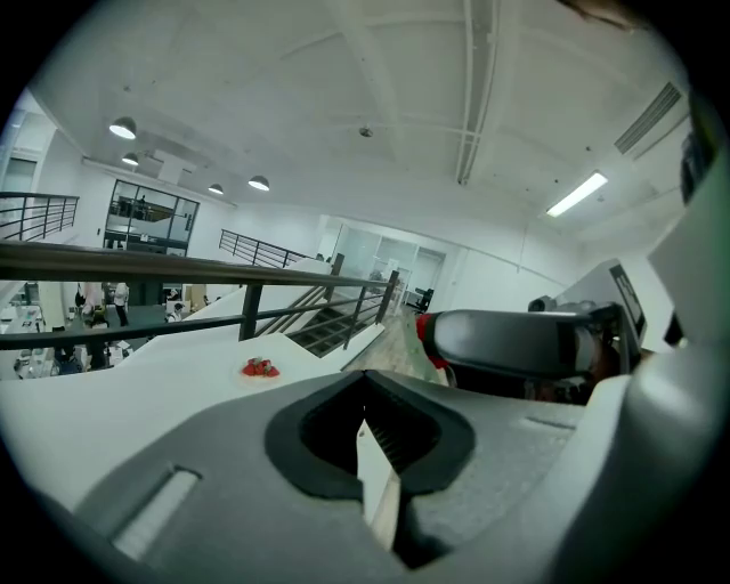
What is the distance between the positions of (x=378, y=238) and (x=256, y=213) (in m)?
4.76

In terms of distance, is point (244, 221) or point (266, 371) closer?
point (266, 371)

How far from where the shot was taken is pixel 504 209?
109.54 inches

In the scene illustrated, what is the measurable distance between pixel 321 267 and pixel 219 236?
595.0 centimetres

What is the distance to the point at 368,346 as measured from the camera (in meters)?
2.74

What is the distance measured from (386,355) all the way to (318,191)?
4.33 meters

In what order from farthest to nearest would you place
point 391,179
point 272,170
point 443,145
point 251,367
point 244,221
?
point 244,221 > point 272,170 > point 391,179 > point 443,145 > point 251,367

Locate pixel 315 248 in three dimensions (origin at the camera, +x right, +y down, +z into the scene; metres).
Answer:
(-1.448, -1.176, 4.816)

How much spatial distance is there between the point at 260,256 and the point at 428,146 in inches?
228.49

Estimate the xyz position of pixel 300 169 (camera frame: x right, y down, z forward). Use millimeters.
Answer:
(-1934, -3571, 4366)

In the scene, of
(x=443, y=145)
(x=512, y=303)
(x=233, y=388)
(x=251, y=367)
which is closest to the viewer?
(x=233, y=388)

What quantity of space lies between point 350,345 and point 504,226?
3682mm

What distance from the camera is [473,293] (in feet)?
10.14

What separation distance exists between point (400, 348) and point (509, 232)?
3193 mm

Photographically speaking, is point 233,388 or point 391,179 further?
point 391,179

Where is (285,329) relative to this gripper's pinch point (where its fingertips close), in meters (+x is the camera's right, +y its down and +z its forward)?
(-1.527, 0.725, 2.958)

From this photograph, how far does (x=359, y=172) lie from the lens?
12.470 feet

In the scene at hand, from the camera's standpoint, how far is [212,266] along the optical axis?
47.1 cm

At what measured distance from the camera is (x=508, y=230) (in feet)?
9.14

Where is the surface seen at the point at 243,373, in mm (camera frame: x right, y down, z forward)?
(-358, 251, 414)

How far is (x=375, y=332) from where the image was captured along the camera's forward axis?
10.538 ft

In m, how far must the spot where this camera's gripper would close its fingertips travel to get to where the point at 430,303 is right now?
5.55

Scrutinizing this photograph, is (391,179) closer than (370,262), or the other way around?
(391,179)

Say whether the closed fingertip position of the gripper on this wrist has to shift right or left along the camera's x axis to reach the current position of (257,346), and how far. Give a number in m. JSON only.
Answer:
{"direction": "left", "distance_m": 0.415}

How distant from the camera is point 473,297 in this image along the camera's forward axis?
3.09m

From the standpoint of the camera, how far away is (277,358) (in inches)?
21.78

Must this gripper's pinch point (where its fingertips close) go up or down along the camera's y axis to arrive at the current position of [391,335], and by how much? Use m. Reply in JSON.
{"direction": "down", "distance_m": 0.975}
